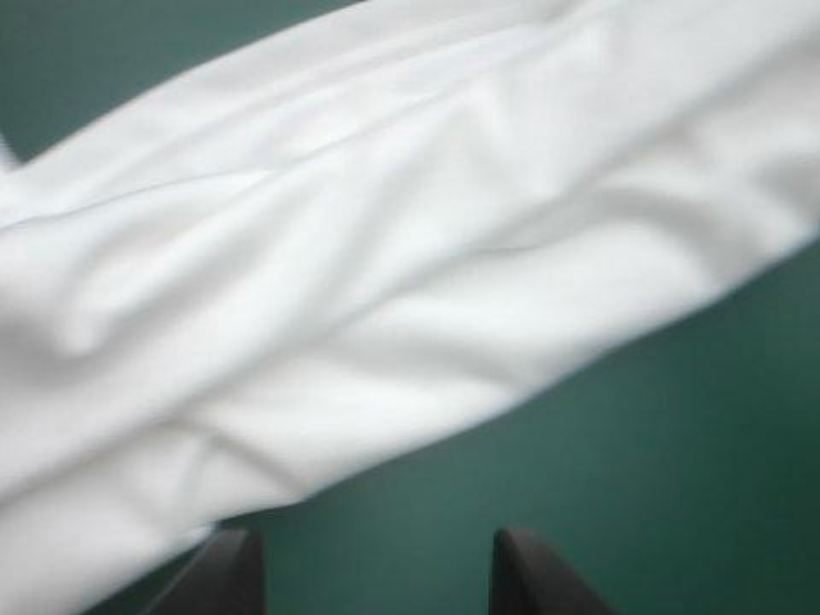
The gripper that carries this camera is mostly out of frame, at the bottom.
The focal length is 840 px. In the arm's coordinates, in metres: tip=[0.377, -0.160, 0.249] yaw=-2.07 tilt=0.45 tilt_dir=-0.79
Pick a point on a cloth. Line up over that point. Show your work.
Cloth: at (320, 255)
Spot straight below the gripper: (316, 497)
Offset right in the image ≈ 0.005 m
Offset up in the image ≈ 0.081 m
Image right, in the arm's axes = (cos(yaw), sin(yaw)) = (cos(-2.07), sin(-2.07)) = (-0.479, -0.878)
Image up, in the arm's axes = (-sin(yaw), cos(yaw)) = (0.878, -0.479)
Move = offset right × image right + offset up × image up = 0.005 × (-0.479, -0.878) + 0.081 × (0.878, -0.479) = (0.069, -0.043) m
Target = tip + move = (0.377, -0.160) + (0.069, -0.043) = (0.446, -0.203) m
Length of the move = √(0.069² + (-0.043)²) = 0.081 m
Lined up to begin with (within 0.02 m)? 0.081 ≥ 0.02, so no
